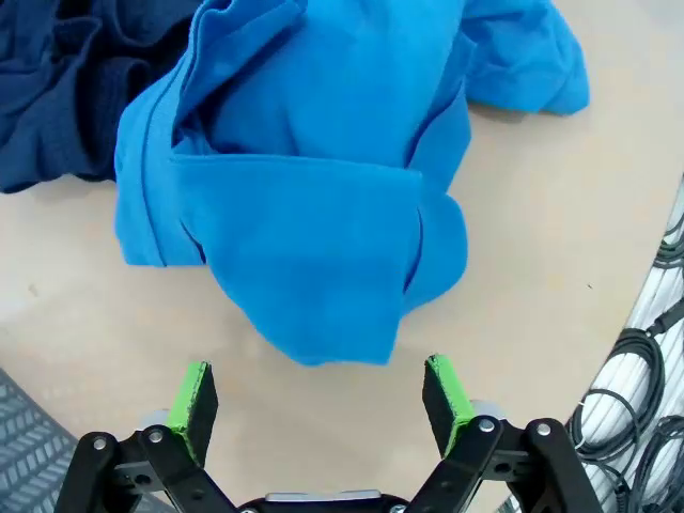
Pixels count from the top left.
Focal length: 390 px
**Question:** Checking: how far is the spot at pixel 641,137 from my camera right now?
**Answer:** 23.2 cm.

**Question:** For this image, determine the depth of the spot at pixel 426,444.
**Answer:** 24.5 cm.

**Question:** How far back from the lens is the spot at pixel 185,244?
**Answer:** 17.2 cm.

